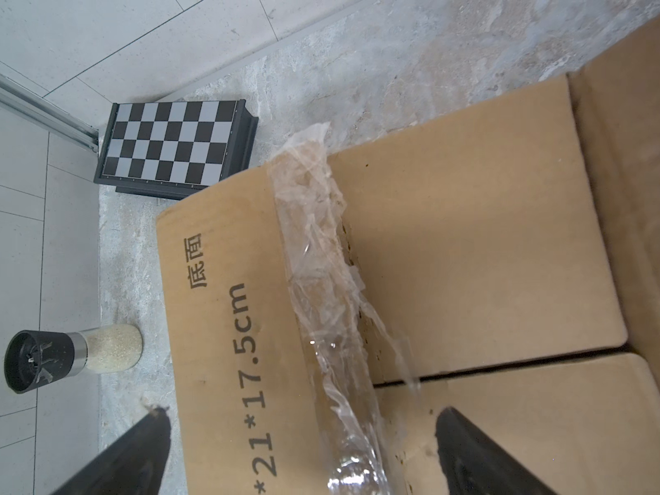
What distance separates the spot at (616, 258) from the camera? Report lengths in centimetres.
It's roughly 10.5 cm from the lens.

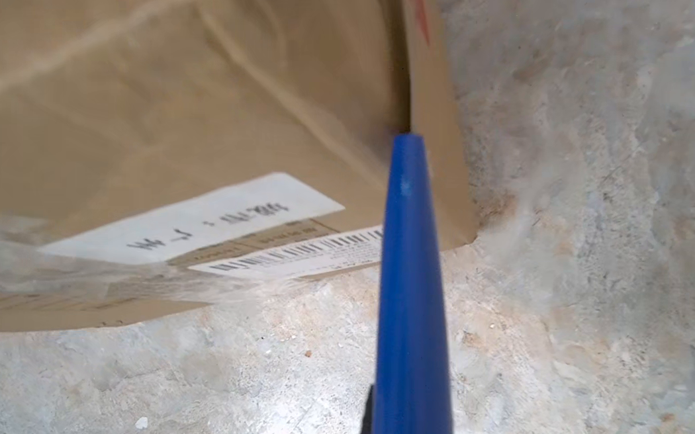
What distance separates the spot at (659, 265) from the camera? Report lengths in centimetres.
It's roughly 18.4 cm from the lens.

